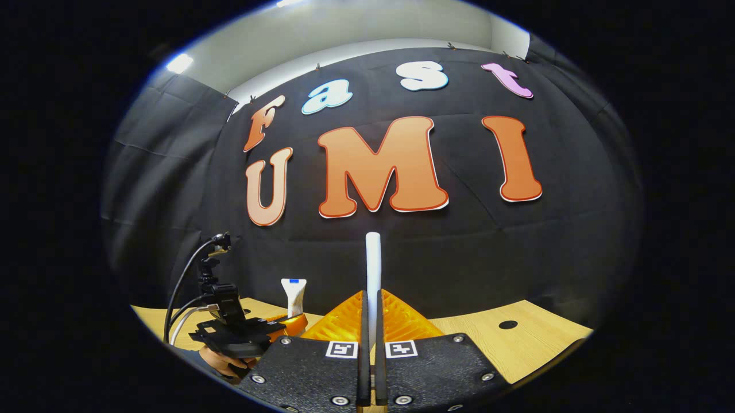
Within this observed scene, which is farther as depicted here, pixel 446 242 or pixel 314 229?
pixel 314 229

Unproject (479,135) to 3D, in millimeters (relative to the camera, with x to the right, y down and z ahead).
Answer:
(310, -242, 408)

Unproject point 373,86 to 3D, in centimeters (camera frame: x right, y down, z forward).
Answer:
(1.4, -51.4, 52.3)

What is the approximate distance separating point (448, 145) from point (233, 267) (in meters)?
0.928

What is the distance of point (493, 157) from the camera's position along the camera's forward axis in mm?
395

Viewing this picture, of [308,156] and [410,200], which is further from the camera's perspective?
[308,156]

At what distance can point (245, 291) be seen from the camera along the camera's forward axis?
0.569 metres

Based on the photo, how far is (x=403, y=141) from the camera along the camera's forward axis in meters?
0.461

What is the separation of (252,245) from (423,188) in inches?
25.46

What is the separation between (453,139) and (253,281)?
89.4 cm

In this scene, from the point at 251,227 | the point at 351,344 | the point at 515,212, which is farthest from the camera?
the point at 251,227

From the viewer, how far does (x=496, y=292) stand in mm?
388

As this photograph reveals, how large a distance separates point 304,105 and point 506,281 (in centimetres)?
100.6

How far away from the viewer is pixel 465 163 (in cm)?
41.6

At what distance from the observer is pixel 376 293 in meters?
0.130

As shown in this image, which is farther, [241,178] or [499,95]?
[241,178]

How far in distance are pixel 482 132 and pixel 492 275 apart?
45.8 centimetres

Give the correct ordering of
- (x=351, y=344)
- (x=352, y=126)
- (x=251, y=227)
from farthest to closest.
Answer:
(x=251, y=227) → (x=352, y=126) → (x=351, y=344)

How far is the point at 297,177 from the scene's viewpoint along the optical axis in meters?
0.553

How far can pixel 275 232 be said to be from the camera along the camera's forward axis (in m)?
0.568

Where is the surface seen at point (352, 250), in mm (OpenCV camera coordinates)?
(-46, 123, 490)

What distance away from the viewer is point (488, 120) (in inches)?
15.70

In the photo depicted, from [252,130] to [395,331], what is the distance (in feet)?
3.311
